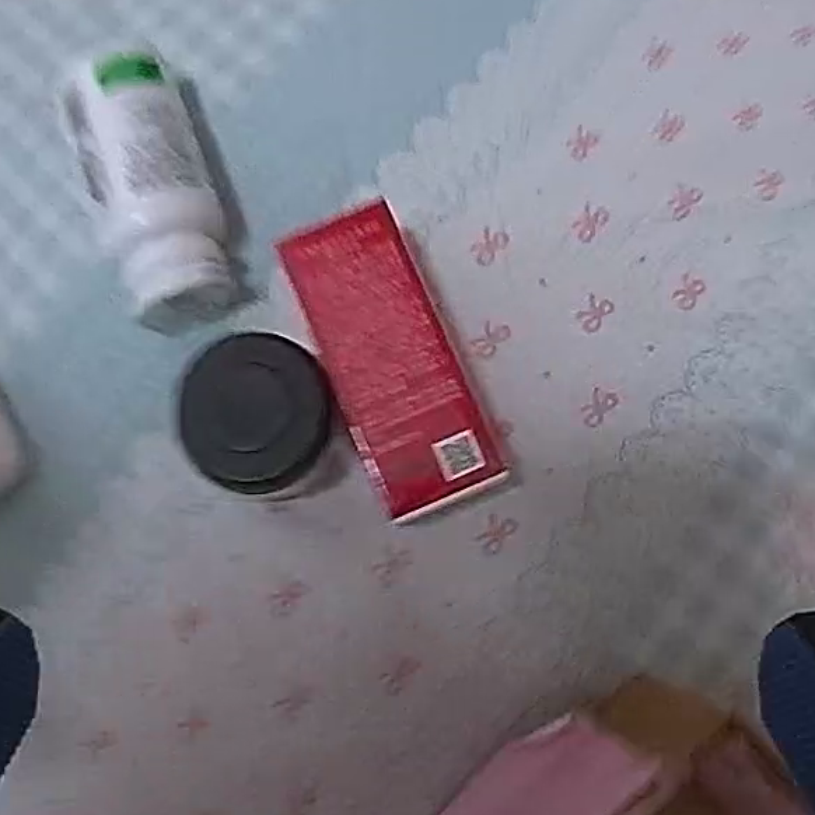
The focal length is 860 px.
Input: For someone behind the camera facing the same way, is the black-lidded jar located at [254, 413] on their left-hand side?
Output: yes
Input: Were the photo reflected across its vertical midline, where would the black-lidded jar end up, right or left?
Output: right
